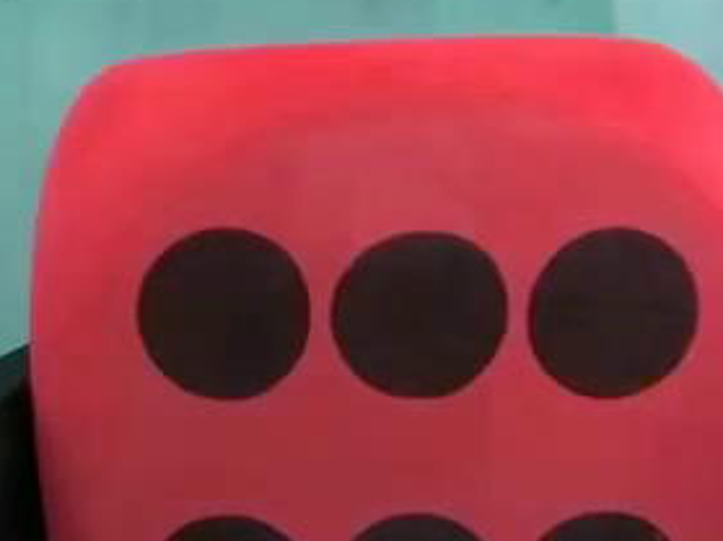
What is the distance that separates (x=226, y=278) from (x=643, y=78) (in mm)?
44

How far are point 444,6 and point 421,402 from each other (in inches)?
6.01

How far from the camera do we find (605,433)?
0.276 feet

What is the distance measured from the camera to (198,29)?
0.644 feet

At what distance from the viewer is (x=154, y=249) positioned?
0.252 ft

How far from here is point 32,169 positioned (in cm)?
18.6

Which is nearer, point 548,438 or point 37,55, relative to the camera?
point 548,438

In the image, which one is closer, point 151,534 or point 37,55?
point 151,534

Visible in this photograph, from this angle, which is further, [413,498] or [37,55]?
[37,55]

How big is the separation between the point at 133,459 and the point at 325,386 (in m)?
0.020

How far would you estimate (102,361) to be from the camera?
79 millimetres

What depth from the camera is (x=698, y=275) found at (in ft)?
0.269

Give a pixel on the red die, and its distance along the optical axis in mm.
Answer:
(415, 376), 81 mm

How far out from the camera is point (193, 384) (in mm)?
80

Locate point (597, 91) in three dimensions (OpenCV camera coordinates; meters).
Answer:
(0.022, -0.017, 0.080)

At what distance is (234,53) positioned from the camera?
3.20 inches

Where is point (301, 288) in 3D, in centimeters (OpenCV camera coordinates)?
(-0.6, 0.2, 7.9)

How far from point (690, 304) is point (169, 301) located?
0.049 meters
